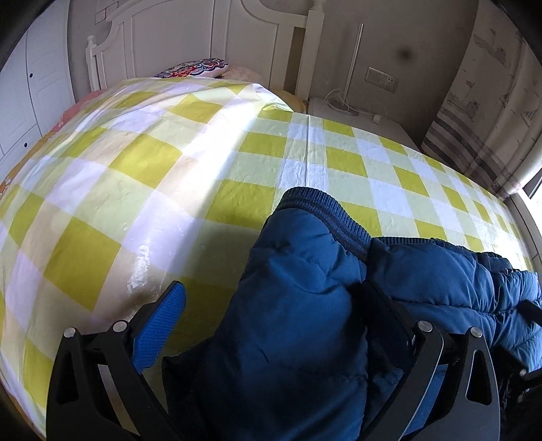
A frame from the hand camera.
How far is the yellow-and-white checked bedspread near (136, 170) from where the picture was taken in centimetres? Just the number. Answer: 14.6
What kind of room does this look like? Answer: It looks like a bedroom.
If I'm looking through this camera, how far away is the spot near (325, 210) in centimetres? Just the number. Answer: 11.8
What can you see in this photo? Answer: Checked bedspread, blue padded garment, white headboard, curtain, wall socket, cable, black gripper parts
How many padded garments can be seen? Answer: There is one padded garment in view.
